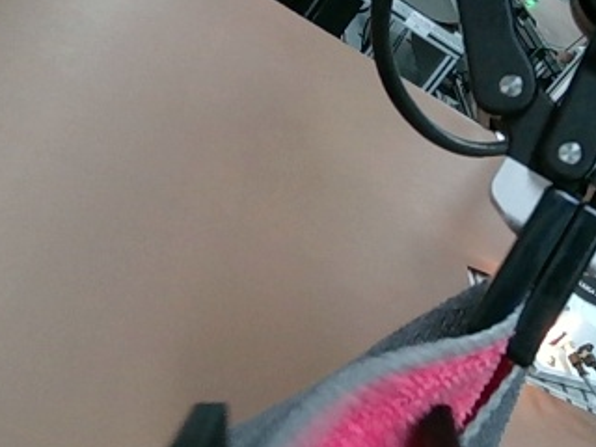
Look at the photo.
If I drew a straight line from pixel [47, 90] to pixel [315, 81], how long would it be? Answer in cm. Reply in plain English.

Somewhere around 56.2 cm.

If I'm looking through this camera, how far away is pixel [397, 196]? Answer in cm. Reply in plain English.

Its depth is about 112.8 cm.

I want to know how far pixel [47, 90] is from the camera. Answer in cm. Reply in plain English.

Around 83.3 cm.

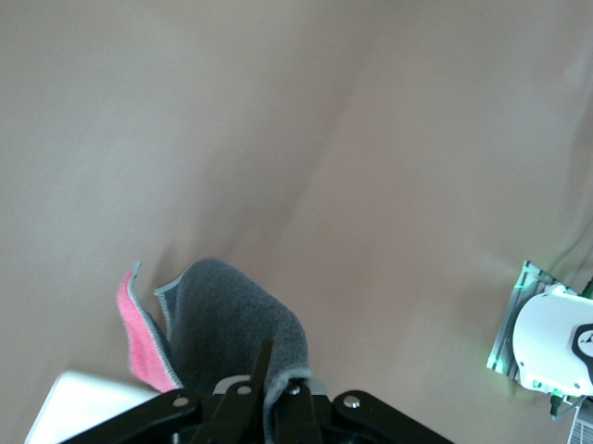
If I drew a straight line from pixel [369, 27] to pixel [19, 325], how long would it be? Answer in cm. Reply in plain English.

Somewhere around 54.6 cm.

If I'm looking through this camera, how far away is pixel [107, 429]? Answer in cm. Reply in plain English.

Its depth is about 9.6 cm.

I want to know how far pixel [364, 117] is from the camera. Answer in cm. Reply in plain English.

Around 49.3 cm.

